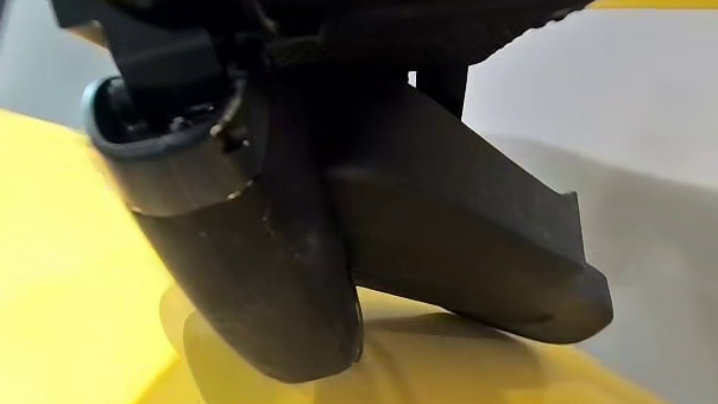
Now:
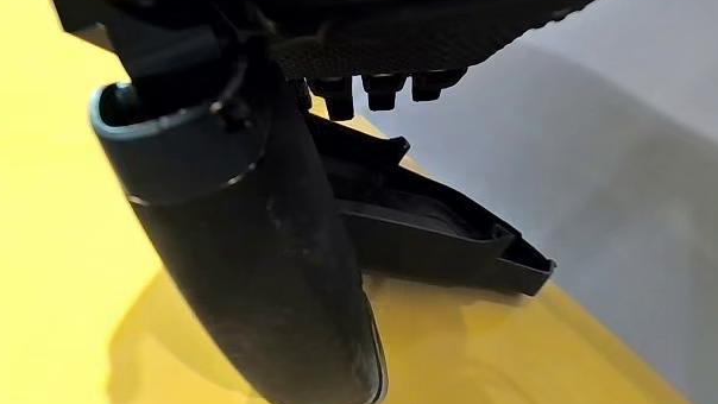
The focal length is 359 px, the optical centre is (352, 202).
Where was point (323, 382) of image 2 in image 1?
moved
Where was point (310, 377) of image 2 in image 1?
moved
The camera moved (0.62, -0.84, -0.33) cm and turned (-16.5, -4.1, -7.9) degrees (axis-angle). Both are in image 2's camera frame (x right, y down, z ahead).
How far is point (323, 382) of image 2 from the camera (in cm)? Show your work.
In image 1: it moved, so can't triangulate
Depth by eye ≈ 8.1 cm
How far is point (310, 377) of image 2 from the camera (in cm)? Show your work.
In image 1: it moved, so can't triangulate
Depth by eye ≈ 8.0 cm
